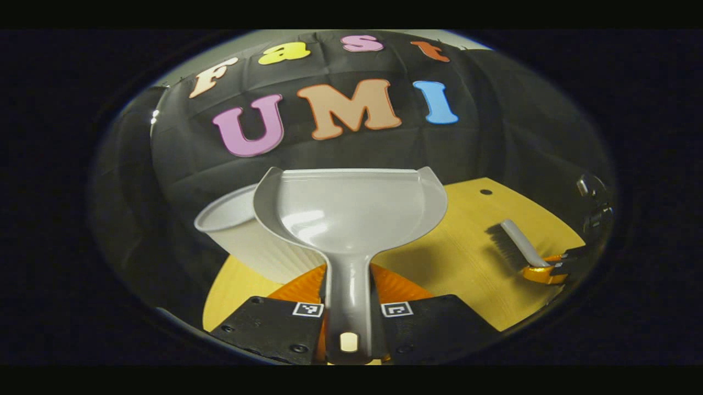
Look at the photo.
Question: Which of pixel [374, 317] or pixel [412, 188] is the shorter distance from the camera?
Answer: Pixel [374, 317]

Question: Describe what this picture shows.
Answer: A fisheye view shows a gripper with a grey dustpan in front of a yellow board, a white bin-like container and a small brush, with colourful letters spelling "Fast UMI" on a black cloth behind.

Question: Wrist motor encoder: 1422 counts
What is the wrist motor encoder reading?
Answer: The wrist motor encoder reads 1422 counts.

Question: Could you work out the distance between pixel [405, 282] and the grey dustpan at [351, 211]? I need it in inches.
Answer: Roughly 3.9 inches

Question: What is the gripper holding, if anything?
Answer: It is holding a grey dustpan by the handle.

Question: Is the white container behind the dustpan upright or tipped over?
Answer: Tipped over.

